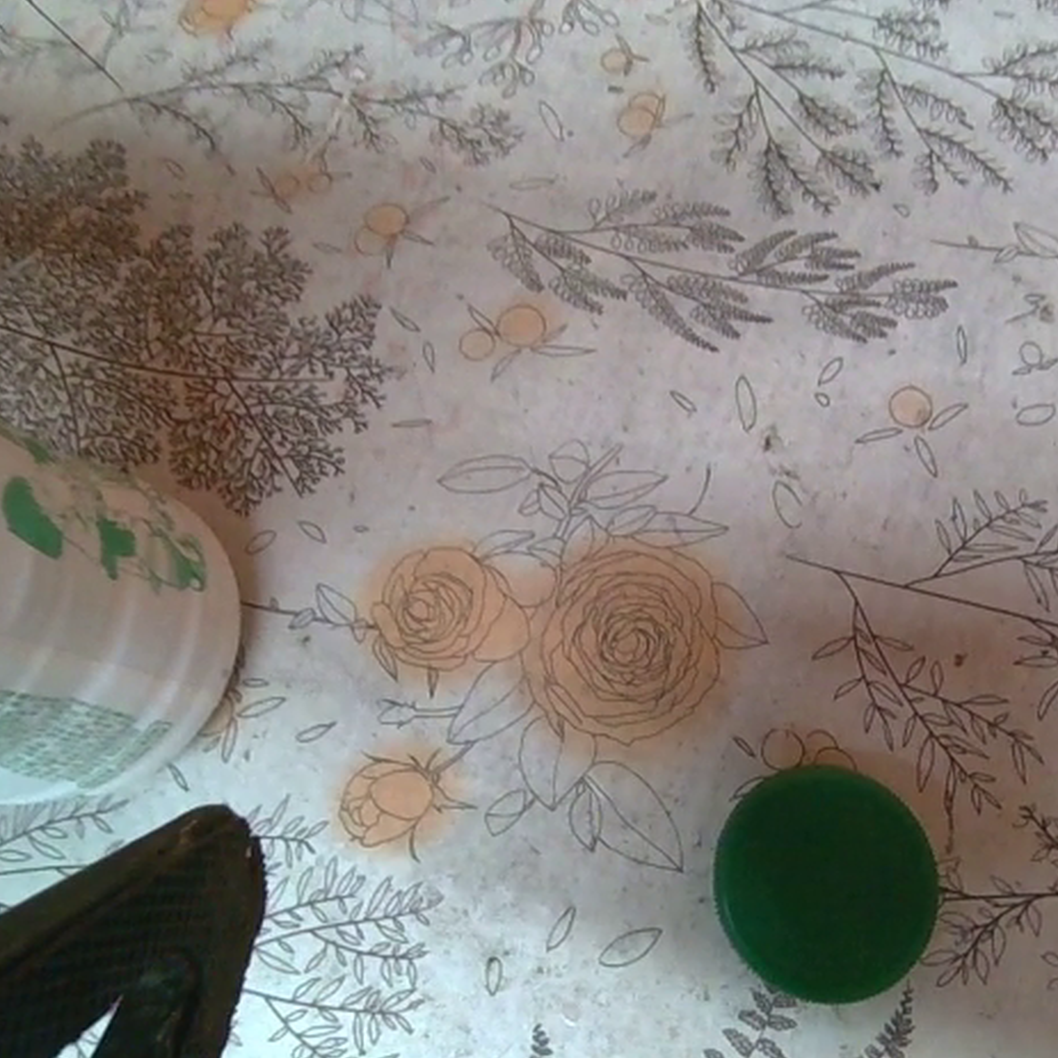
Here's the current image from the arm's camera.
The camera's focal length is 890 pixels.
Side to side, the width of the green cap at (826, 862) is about 0.038 m.
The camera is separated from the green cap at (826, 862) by 0.153 m.
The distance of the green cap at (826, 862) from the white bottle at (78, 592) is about 0.133 m.
